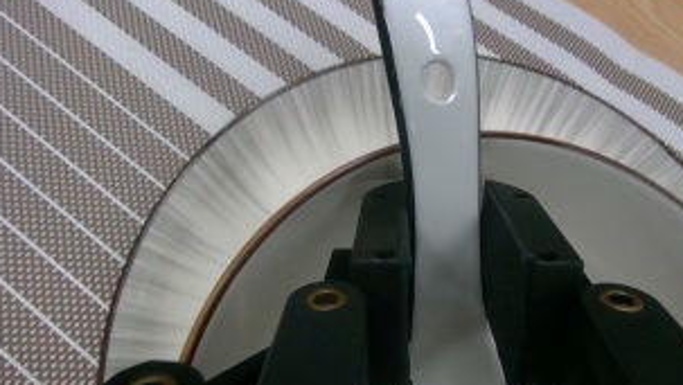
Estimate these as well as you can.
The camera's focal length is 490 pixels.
(1) distance from the spot at (140, 289) to the spot at (330, 95)? I need it in metres. Roughly is fine.
Solution: That's roughly 0.08 meters.
(2) Going by depth from the camera, is the spot at (165, 356) the nearer one relative to the spot at (43, 235)? Return a boolean.
Solution: true
(3) In three-dimensional space, how far apart are the spot at (170, 345) and the plate at (199, 212)? I need it in metres. Roughly is fine.
Solution: 0.04 meters or so.
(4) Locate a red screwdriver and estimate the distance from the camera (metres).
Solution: I can't spot any red screwdriver.
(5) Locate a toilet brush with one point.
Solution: I don't see any toilet brush in this image.
